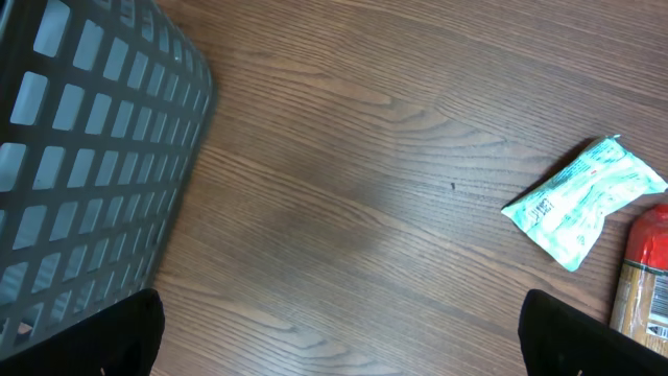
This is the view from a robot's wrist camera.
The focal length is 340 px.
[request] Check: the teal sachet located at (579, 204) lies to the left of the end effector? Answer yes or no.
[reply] No
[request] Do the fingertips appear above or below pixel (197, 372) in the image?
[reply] In the image, the fingertips are above pixel (197, 372).
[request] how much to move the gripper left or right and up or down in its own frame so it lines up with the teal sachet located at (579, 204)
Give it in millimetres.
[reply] Shift 244mm right and 89mm down.
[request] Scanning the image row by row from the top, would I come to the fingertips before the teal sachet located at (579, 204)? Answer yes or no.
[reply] No.
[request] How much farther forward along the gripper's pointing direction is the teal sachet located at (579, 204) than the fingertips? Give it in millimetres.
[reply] 225mm from the fingertips.
